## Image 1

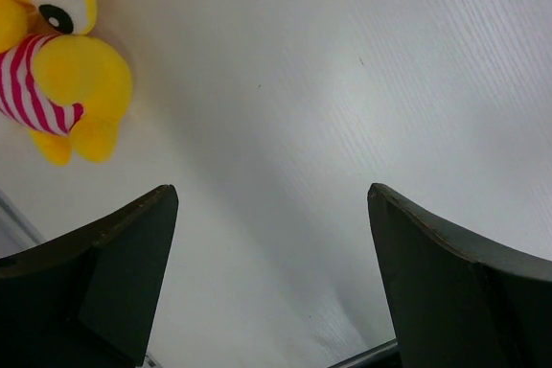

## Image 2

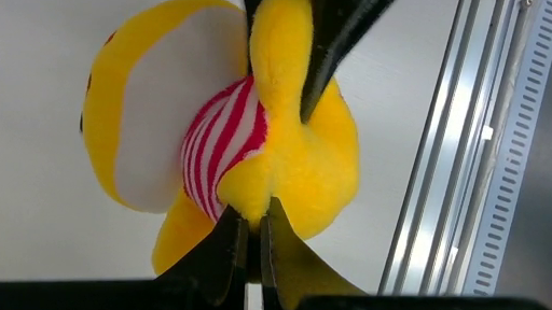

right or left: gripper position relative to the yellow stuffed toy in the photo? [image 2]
right
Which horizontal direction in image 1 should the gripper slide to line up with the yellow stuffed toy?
left
